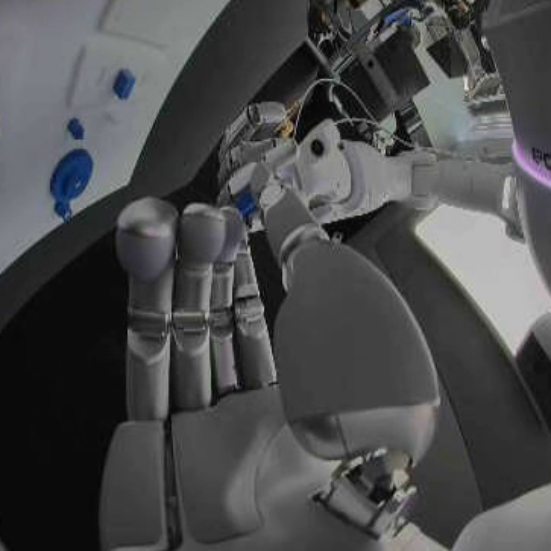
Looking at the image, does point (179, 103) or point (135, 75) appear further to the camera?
point (179, 103)

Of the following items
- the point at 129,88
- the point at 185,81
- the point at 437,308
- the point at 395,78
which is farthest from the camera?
the point at 437,308

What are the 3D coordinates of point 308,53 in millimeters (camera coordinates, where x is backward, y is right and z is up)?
(-935, 203, 1062)

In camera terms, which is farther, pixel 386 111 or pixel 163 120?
pixel 386 111

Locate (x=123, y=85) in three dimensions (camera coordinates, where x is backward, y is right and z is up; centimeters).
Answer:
(-13.9, -15.7, 15.5)

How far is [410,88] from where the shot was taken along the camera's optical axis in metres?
0.768

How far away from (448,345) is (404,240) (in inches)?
47.66

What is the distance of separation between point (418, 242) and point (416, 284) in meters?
0.481

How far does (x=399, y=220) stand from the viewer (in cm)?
235.8

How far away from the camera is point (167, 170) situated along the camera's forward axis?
1.566 feet

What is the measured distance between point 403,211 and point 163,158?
2856 millimetres

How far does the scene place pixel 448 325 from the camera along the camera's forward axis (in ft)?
4.188

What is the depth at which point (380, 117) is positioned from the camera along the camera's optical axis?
94.1 cm

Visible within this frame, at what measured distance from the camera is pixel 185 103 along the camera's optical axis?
0.310 m

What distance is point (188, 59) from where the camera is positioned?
217 millimetres

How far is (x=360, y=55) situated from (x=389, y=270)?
5.821 ft

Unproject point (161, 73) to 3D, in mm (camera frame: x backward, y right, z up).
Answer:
(-193, -151, 213)

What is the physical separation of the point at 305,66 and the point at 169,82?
45.64 inches

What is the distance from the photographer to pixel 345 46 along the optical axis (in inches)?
30.23

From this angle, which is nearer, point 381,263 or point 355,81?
point 355,81

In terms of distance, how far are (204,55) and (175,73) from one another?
58mm

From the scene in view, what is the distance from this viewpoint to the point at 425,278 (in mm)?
1658

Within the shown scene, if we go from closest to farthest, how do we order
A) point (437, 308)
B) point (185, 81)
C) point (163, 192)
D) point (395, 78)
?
point (185, 81), point (163, 192), point (395, 78), point (437, 308)
